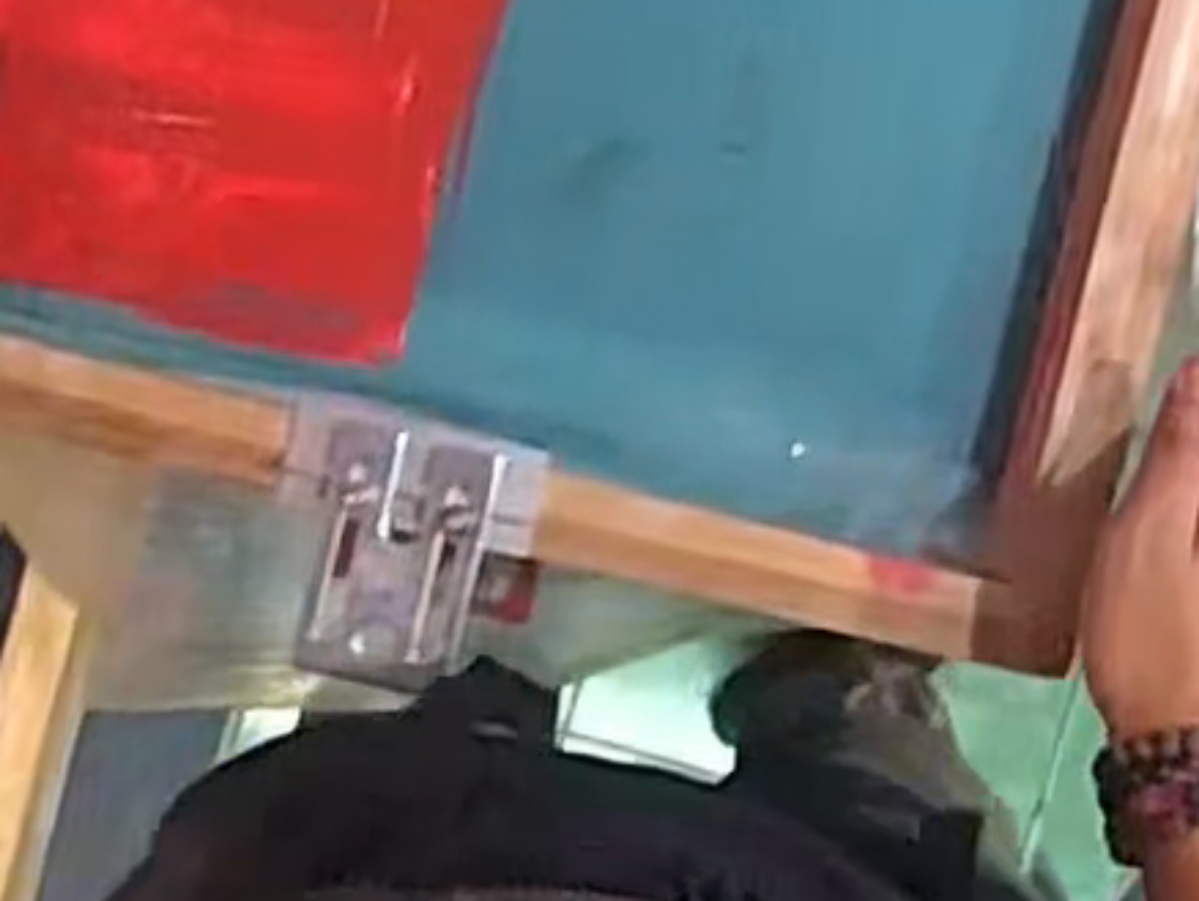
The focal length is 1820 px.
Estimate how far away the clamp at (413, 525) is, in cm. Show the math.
Opposite edges: (410, 415), (410, 693)
Actual size: about 8.9 cm
Apparent size = 693 - 415 = 278 px
Distance from the camera = focal length * actual size / apparent size = 1820 * 8.9 / 278 = 58.3 cm
